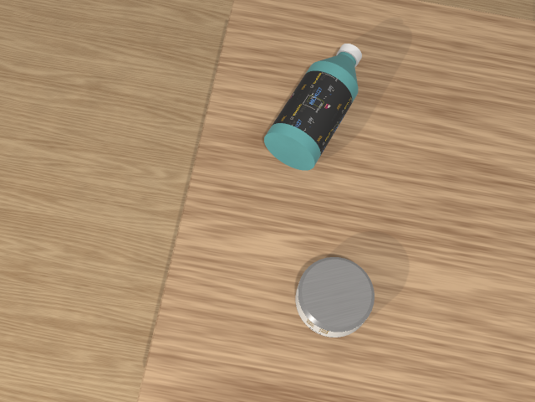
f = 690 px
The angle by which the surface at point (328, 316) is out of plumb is 90°.
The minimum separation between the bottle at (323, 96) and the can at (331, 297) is 114mm.
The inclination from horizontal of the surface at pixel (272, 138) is 90°.
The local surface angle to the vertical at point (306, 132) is 71°.
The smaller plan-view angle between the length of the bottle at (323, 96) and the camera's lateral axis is 61°.
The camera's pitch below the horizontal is 66°.
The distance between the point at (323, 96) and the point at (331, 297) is 237mm.
